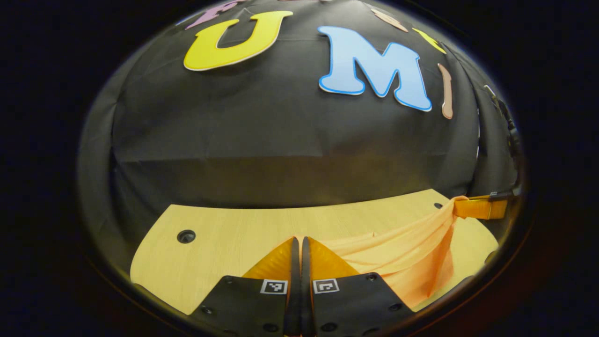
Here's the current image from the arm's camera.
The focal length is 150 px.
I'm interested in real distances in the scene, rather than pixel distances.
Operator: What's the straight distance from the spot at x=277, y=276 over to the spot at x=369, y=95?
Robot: around 473 millimetres
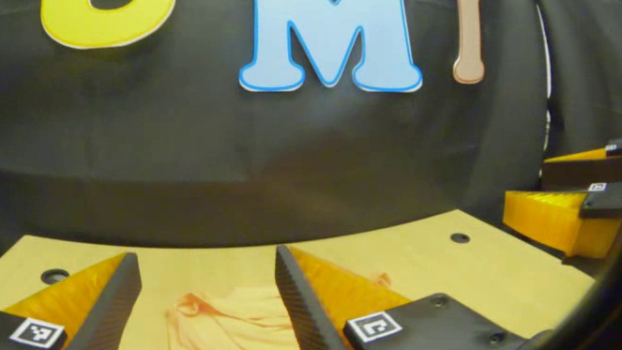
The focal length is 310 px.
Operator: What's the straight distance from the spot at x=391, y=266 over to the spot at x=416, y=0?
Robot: around 688 millimetres
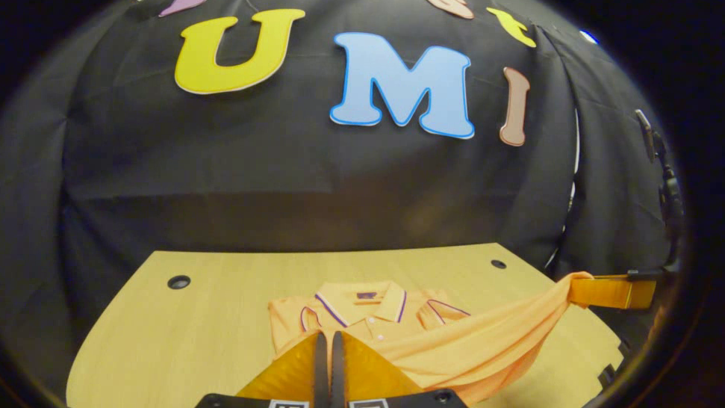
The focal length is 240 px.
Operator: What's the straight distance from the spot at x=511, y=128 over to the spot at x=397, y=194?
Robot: around 495 millimetres
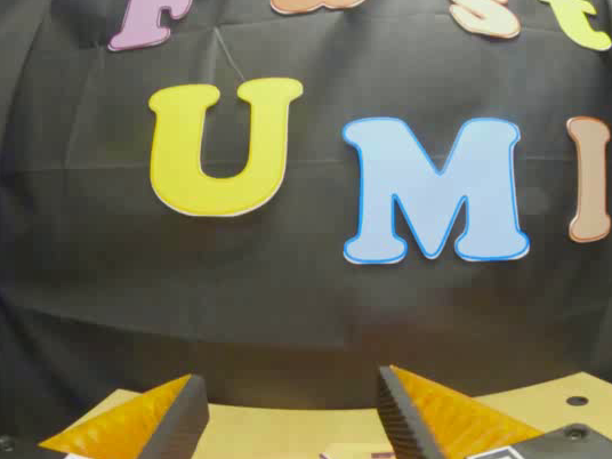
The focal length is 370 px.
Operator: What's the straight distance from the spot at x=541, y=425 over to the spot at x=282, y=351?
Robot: around 588 millimetres
